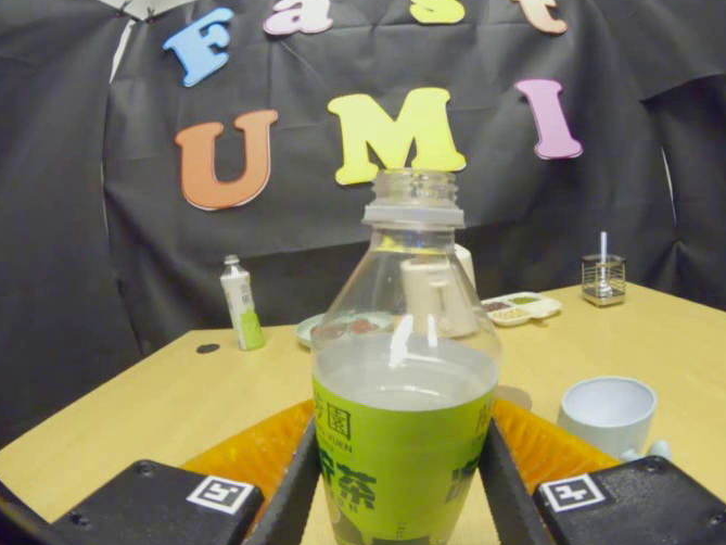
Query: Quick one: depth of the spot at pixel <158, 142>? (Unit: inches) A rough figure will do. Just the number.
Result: 33
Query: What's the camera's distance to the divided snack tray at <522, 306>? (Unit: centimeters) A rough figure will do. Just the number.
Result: 66
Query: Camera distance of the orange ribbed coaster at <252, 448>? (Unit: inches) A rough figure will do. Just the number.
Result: 4
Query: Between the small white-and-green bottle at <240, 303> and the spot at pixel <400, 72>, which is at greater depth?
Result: spot at pixel <400, 72>
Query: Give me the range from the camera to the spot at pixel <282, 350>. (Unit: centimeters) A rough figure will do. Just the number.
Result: 66
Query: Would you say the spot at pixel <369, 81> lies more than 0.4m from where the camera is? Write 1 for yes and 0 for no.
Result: 1
